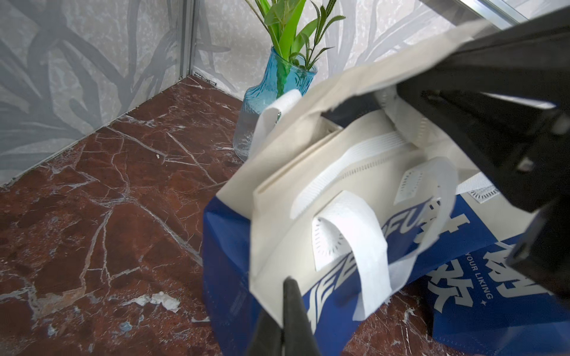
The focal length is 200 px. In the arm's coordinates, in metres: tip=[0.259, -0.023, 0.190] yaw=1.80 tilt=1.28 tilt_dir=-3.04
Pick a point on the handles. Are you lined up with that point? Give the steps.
Handles: pixel (351, 235)
Going straight down, the gripper lands at: (221, 342)
Error right in the picture: about 0.023 m
Error up in the picture: about 0.017 m
Picture right, in the arm's axes = (cos(yaw), sin(yaw)) = (cos(1.80), sin(1.80)) = (-0.227, 0.974)
Picture up, in the arm's axes = (-sin(yaw), cos(yaw)) = (-0.974, -0.227)
Move = error right * picture right + error up * picture up = 0.023 * (-0.227, 0.974) + 0.017 * (-0.974, -0.227) = (-0.022, 0.019) m
Goal = tip + move = (0.259, -0.023) + (-0.022, 0.019) = (0.237, -0.004) m
Distance to move = sqrt((-0.022)^2 + 0.019^2) = 0.029 m
Lined up (within 0.02 m)? 0.029 >= 0.02, so no
